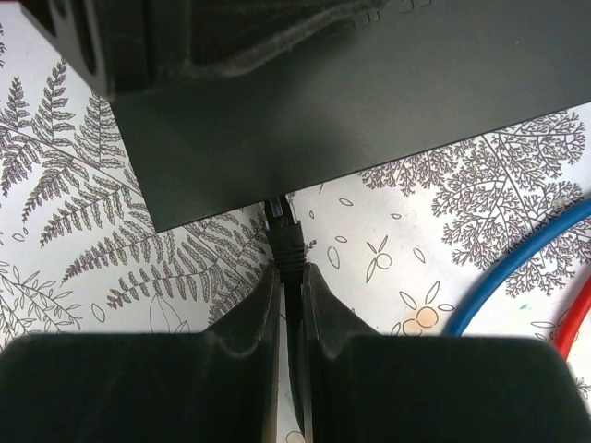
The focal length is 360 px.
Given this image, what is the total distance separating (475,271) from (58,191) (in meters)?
0.18

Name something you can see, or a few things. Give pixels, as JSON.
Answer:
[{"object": "black cable plug", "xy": [286, 238]}]

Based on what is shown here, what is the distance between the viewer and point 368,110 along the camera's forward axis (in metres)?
0.12

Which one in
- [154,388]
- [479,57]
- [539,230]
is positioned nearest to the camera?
[154,388]

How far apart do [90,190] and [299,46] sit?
0.10 meters

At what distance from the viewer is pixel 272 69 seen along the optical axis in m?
0.12

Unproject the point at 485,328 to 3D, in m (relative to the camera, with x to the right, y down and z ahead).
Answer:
(0.082, 0.044, 0.155)

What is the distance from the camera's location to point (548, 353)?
0.112 feet

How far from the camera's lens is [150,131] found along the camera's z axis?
12.2 centimetres

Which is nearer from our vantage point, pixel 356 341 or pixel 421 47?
pixel 356 341

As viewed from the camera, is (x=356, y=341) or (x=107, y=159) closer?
(x=356, y=341)

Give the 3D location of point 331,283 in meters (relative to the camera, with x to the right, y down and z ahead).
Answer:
(0.015, 0.025, 0.154)

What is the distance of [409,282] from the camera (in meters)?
0.15

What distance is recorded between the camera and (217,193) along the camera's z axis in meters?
0.12

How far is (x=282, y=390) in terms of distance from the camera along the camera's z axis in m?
0.16

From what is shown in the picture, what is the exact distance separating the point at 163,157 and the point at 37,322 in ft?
0.34

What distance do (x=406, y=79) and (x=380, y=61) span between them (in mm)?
10

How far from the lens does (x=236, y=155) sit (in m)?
0.12
